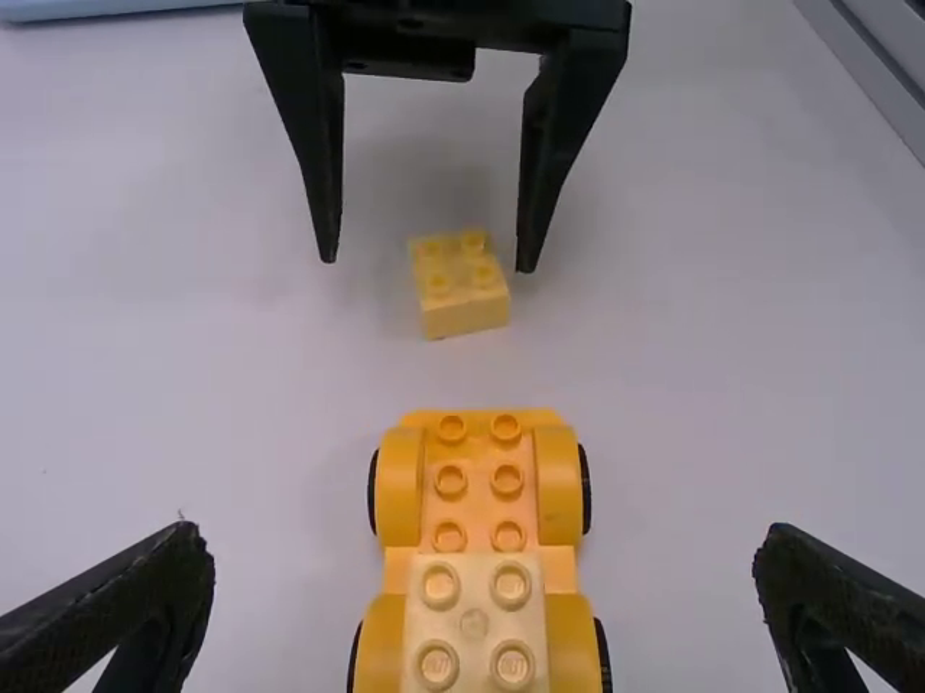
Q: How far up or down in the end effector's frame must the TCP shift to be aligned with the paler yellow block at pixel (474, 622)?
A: 3.4 centimeters down
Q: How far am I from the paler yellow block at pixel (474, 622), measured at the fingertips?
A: 3.6 centimeters
